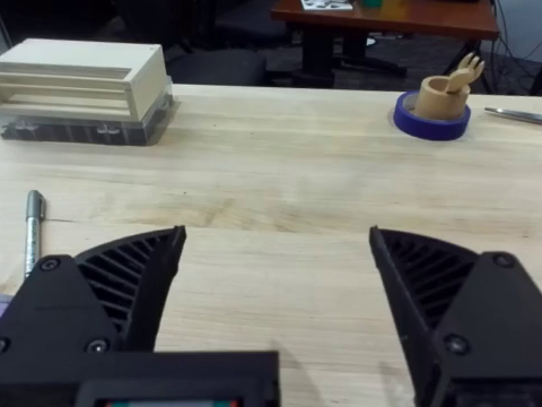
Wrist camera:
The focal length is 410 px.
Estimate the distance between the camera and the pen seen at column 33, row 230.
Looks like 39.4 cm.

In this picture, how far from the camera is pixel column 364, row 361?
Pixel column 364, row 361 sits about 30.4 cm away.

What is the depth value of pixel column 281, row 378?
The camera is 29.3 cm from pixel column 281, row 378.

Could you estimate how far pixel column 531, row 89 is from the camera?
About 238.3 cm.

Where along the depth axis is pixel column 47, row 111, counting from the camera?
49.0 cm, roughly.

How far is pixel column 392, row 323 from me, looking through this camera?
It's about 32.7 cm away.

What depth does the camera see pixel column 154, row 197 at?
That's 44.2 cm.

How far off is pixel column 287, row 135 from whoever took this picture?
I'd estimate 53.6 cm.

